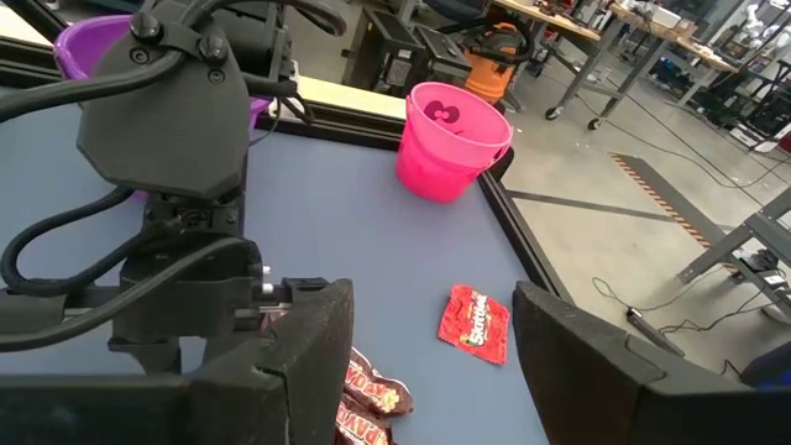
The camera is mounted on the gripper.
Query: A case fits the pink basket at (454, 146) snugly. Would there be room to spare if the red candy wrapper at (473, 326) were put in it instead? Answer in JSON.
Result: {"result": "yes"}
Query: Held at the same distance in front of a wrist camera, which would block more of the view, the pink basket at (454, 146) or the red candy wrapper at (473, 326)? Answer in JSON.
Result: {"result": "the pink basket"}
